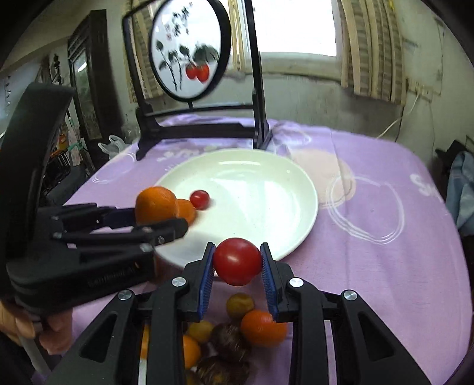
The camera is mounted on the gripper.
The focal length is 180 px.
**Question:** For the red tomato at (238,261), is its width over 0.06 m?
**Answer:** No

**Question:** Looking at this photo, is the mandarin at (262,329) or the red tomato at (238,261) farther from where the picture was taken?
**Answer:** The mandarin

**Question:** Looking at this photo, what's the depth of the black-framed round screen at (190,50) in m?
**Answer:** 0.274 m

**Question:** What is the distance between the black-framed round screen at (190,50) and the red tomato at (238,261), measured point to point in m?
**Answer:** 0.402 m

